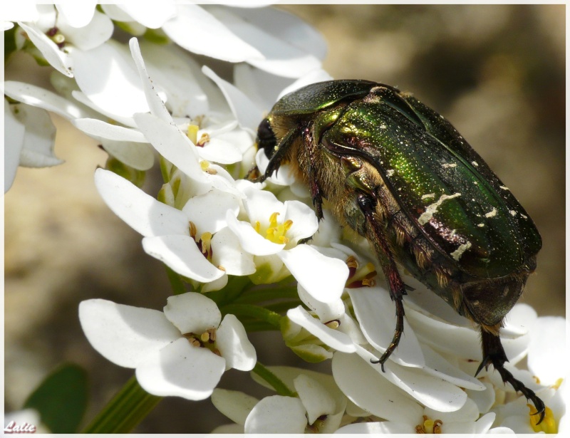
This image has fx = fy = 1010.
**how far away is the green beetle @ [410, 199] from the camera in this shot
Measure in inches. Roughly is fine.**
It's roughly 2 in from the lens.

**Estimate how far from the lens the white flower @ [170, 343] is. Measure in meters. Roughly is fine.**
0.05 m or so.

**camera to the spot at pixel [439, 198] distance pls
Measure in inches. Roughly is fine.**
Estimated at 2 in.

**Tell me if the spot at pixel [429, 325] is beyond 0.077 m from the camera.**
no

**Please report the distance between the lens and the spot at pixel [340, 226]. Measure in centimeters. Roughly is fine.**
The depth is 6 cm.

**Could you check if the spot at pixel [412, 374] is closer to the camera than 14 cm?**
yes

